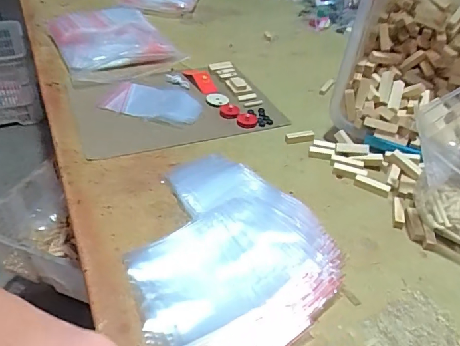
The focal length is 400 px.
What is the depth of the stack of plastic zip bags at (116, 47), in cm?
71.1
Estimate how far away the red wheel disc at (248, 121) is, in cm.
56.9
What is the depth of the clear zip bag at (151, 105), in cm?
58.5
